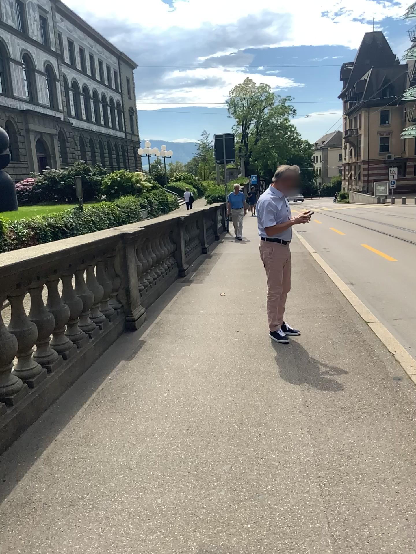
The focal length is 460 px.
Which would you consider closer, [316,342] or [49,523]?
[49,523]

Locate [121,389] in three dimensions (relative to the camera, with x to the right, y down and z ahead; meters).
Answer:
(-0.62, 0.86, 3.36)

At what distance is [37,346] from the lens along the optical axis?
3.13 meters

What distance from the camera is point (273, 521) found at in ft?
6.70

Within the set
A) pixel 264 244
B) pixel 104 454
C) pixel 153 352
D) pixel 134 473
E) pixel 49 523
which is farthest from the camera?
pixel 264 244

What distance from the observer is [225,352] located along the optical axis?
13.3 ft

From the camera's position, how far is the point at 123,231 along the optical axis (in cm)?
466

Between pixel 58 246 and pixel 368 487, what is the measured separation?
2434 mm

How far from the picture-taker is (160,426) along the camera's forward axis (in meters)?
2.84

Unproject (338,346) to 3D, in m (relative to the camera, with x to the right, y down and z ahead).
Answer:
(1.19, 0.68, 4.18)

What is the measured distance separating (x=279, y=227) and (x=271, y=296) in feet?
2.26

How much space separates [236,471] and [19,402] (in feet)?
4.43

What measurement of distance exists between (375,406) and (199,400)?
1.17 metres

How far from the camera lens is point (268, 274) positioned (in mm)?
4418

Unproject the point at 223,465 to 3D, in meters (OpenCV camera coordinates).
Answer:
(0.09, 1.03, 2.44)

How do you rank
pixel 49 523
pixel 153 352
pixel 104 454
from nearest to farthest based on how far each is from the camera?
1. pixel 49 523
2. pixel 104 454
3. pixel 153 352

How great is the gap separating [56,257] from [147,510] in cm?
185

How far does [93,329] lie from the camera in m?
4.10

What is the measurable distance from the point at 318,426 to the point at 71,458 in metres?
1.45

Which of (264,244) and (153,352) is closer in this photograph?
(153,352)

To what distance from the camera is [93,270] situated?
13.7 ft

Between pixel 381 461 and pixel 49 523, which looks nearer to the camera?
pixel 49 523

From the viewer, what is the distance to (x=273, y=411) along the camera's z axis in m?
3.03
